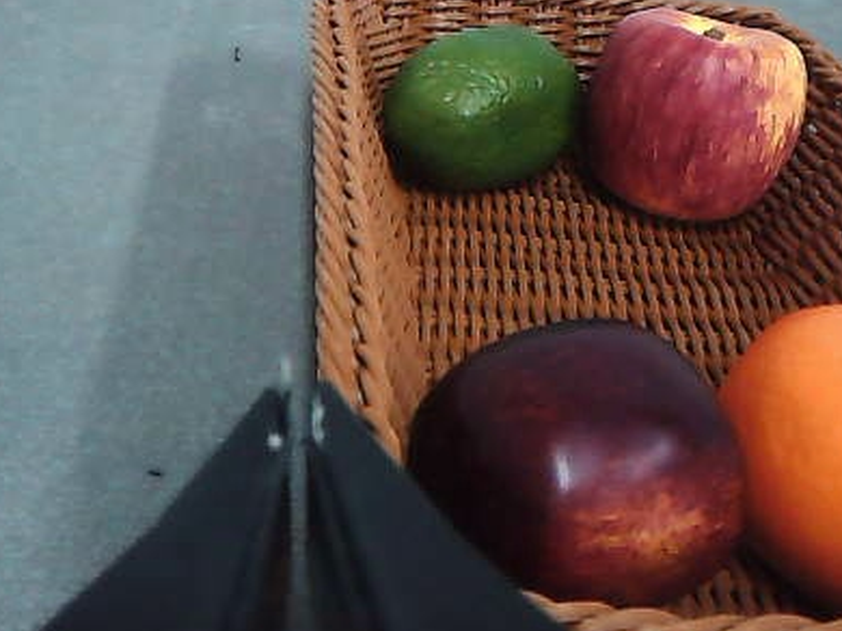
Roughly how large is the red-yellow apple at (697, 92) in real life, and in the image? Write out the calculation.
True size ≈ 6.9 cm
Edge pixels: (671, 214), (714, 20)
Size in the image = √((714 − 671)² + (214 − 20)²) = 199 px
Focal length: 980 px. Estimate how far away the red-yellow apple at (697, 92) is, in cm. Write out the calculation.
Distance = focal length × true size / size in the image = 980 × 6.9 / 199 = 34.0 cm
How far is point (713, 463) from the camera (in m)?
0.195
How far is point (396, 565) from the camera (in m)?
0.084
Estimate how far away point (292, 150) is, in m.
0.403
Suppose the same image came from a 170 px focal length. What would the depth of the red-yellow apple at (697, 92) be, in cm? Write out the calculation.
Distance = focal length × true size / size in the image = 170 × 6.9 / 199 = 5.9 cm
